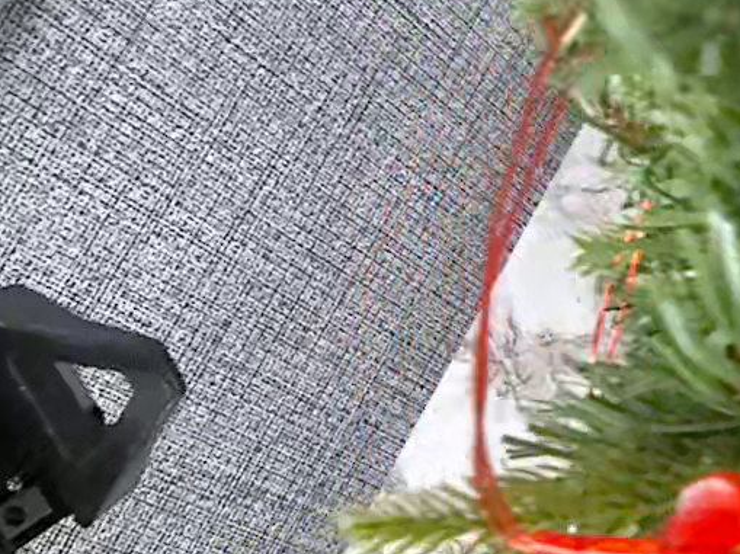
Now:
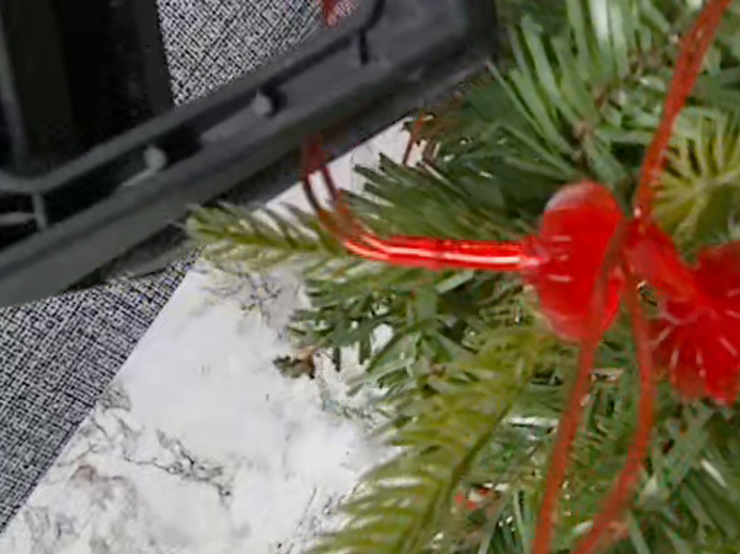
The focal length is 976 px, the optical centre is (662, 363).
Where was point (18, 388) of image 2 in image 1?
[318, 477]
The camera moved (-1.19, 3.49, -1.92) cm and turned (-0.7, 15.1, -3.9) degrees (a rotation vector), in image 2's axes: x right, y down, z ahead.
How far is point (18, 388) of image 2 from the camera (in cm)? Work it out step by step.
Same point in image 1: (318, 477)
Lens distortion: small, but non-square pixels can throw off triangulation
Estimated depth ≈ 75.0 cm
